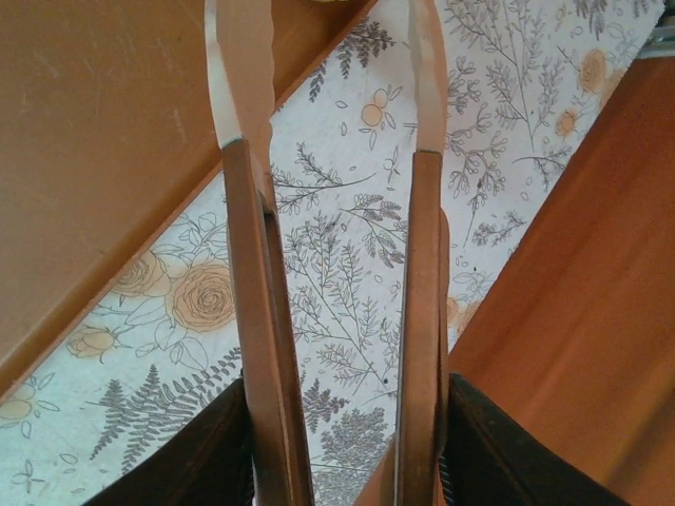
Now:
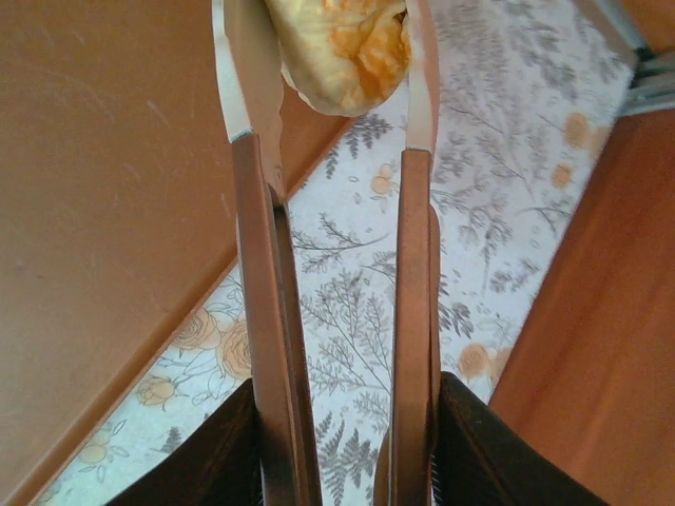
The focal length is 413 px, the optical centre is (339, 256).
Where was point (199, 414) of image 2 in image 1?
[144, 366]
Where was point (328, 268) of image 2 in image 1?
[302, 209]
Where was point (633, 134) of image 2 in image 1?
[642, 81]
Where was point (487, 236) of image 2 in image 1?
[479, 185]
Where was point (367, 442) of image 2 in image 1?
[327, 391]
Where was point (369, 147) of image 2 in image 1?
[364, 65]
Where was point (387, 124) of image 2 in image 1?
[388, 38]
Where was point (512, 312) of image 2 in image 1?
[488, 266]
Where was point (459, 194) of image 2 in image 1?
[458, 134]
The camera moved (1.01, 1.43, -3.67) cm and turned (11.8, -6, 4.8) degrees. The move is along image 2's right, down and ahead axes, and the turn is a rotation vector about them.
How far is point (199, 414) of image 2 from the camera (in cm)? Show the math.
In image 1: (144, 366)
Lens distortion: small
With the camera's turn undone = (144, 366) rotated by (-11.8, 6, -4.8) degrees = (195, 472)
Disparity in y = 472 - 414 = 58 px
Pixels from centre = 472 - 256 = 216 px
Depth = (focal length * move down - pixels from centre * move ahead) / disparity = (413 * 1.43 - 216 * (-3.67)) / 58 = (590.59 - (-792.72)) / 58 = 1383.31 / 58 = 23.9 cm
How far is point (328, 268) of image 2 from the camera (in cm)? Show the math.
In image 1: (302, 209)
Lens distortion: small
With the camera's turn undone = (302, 209) rotated by (-11.8, 6, -4.8) degrees = (345, 296)
Disparity in y = 296 - 268 = 28 px
Pixels from centre = 296 - 256 = 40 px
Depth = (focal length * move down - pixels from centre * move ahead) / disparity = (413 * 1.43 - 40 * (-3.67)) / 28 = (590.59 - (-146.8)) / 28 = 737.39 / 28 = 26.3 cm
